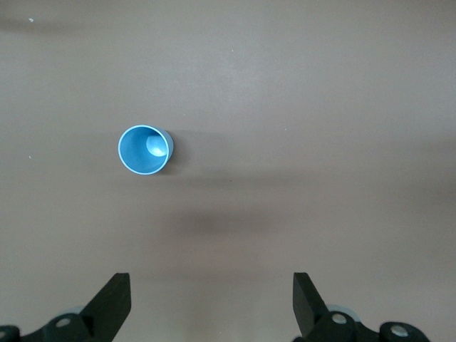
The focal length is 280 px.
Query: Distance, please: fingertips to the blue cup. I need it in cm. Digits only.
Result: 40.4
